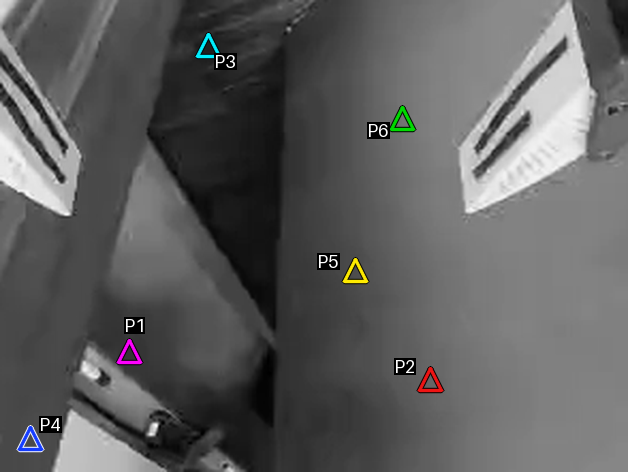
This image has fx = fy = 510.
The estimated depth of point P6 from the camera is 26.8 inches.
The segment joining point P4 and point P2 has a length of 12.4 inches.
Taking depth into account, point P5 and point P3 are 28.5 inches apart.
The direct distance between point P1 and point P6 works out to 29.3 inches.
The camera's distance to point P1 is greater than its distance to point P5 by 19.0 inches.
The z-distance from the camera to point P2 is 17.1 inches.
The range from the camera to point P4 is 9.6 inches.
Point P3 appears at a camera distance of 43.2 inches.
